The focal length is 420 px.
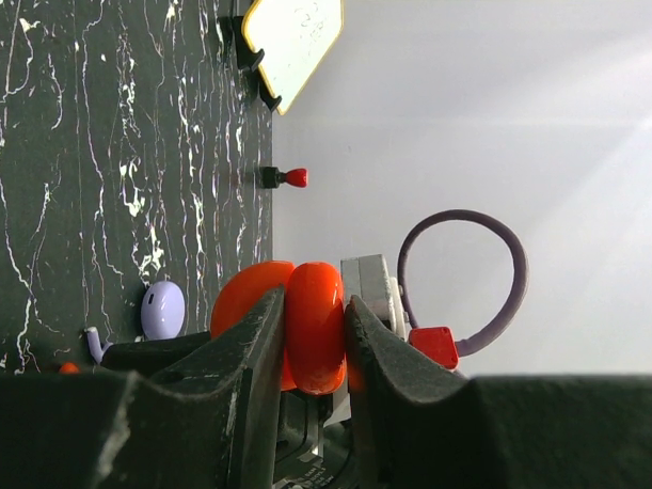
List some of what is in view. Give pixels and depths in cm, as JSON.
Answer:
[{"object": "red charging case", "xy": [305, 324], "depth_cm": 13.2}, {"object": "purple earbud", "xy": [163, 308], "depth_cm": 32.4}]

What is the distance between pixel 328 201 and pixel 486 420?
2.759 feet

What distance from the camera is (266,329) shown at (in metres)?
0.106

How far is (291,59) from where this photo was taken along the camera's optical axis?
68.2 centimetres

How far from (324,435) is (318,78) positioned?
0.766m

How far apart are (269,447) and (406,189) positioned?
30.85 inches

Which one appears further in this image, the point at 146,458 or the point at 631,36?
the point at 631,36

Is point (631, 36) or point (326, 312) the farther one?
point (631, 36)

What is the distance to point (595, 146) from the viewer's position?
2.668ft

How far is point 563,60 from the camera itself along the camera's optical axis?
808 mm

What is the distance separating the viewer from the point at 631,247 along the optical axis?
2.695 ft

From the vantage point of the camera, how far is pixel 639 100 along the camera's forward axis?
2.627 feet

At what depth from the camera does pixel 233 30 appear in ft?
1.819

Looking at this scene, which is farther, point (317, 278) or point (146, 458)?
point (317, 278)

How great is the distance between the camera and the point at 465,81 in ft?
2.711

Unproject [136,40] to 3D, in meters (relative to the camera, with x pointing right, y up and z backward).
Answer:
(-0.143, 0.154, -0.311)

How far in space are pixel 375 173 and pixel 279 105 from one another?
0.237 m

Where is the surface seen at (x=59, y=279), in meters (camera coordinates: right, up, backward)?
(-0.151, -0.020, -0.231)
